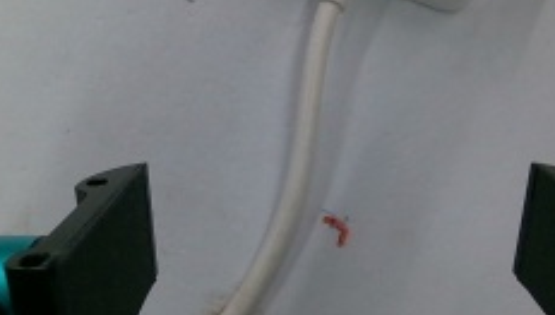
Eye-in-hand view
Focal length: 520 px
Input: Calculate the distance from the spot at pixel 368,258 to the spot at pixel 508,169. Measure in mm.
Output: I get 56 mm.
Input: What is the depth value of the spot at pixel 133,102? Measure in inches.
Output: 7.1 in or so.
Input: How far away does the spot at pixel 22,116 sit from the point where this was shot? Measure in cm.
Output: Close to 18.1 cm.
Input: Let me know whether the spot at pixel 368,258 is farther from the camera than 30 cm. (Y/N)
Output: N
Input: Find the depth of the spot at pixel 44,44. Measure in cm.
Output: Somewhere near 18.4 cm.
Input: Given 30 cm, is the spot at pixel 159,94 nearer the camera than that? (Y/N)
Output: Y
